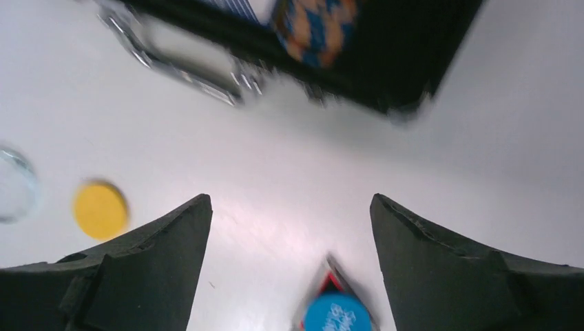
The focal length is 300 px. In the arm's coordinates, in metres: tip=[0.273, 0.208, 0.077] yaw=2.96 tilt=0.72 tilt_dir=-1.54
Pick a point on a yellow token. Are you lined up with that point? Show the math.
Yellow token: pixel (100, 207)
Spot straight below the gripper: (308, 170)
Gap right in the picture ~ -0.176 m
Gap up in the picture ~ -0.038 m
Picture right, in the arm's axes = (cos(yaw), sin(yaw)) = (cos(2.96), sin(2.96)) = (-0.984, 0.181)
Picture up, in the arm's axes = (-sin(yaw), cos(yaw)) = (-0.181, -0.984)
Move = gap right * picture right + gap up * picture up = -0.176 * (-0.984, 0.181) + (-0.038) * (-0.181, -0.984) = (0.180, 0.006) m
New position = tip + move = (0.273, 0.208) + (0.180, 0.006) = (0.453, 0.214) m
Length of the move = sqrt(0.180**2 + 0.006**2) = 0.180 m
Lined up (within 0.02 m)? 0.180 >= 0.02, so no
